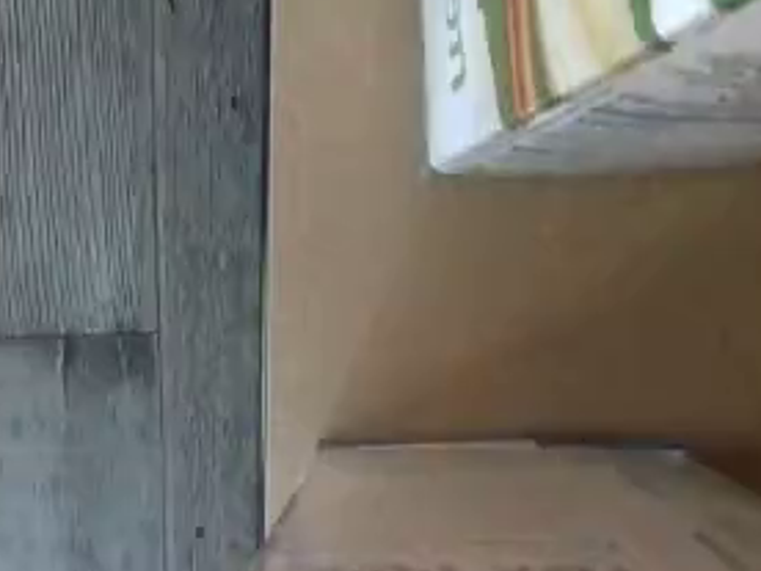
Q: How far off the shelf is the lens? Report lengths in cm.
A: 30.7
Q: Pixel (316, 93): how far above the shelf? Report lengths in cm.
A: 0.0
